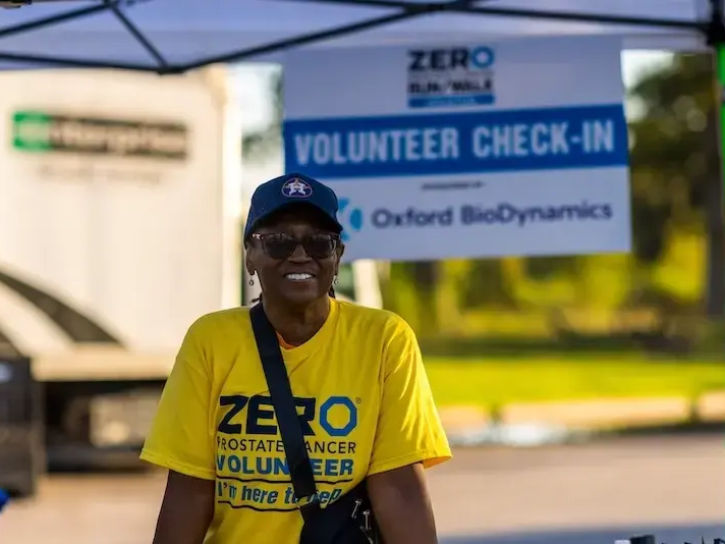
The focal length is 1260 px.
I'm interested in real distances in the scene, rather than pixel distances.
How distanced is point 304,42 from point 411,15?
597mm

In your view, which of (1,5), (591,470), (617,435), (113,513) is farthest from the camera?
(617,435)

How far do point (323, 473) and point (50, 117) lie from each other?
1002 centimetres

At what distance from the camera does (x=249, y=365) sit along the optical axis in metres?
2.87

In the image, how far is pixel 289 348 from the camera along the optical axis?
2896 mm

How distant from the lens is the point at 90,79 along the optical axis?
1212 centimetres

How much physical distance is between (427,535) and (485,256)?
2899 millimetres

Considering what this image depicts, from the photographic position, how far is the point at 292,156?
5878mm

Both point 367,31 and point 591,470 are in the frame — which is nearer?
point 367,31

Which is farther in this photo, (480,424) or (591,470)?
(480,424)

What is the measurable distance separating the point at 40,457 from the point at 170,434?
32.5 feet

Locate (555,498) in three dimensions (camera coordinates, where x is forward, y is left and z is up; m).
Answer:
(11.34, -1.74, -2.04)

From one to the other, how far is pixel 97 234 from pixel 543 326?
25534mm

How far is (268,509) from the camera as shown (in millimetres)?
2826

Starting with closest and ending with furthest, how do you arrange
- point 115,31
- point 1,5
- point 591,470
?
1. point 1,5
2. point 115,31
3. point 591,470

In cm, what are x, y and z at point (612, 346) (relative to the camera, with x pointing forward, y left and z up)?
(2939, -584, -175)

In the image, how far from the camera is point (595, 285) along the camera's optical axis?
1788 inches

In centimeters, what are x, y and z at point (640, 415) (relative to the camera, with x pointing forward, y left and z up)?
(1821, -403, -207)

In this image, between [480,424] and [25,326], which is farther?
[480,424]

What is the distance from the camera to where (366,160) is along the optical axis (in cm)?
584

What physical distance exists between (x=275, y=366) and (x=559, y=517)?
7812 mm

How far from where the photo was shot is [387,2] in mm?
5196

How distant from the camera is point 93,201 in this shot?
12236 millimetres
